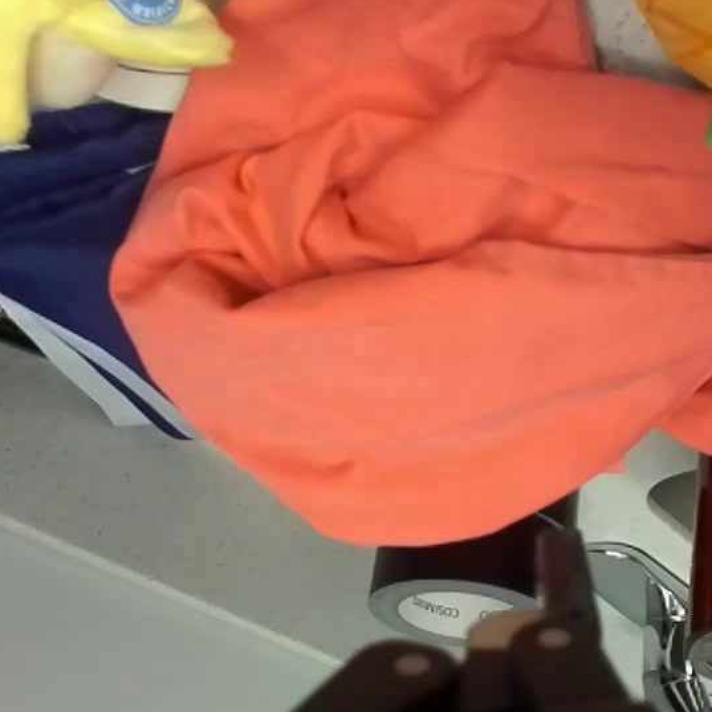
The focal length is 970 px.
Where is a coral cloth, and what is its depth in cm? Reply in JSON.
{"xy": [436, 295], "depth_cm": 32.7}
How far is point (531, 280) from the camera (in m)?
0.329
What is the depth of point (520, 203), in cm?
32.9
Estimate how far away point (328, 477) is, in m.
0.386
